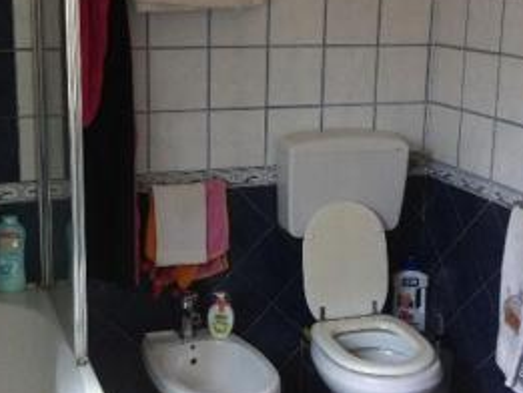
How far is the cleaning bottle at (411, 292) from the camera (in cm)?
322.9
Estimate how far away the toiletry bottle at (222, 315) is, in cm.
295.9
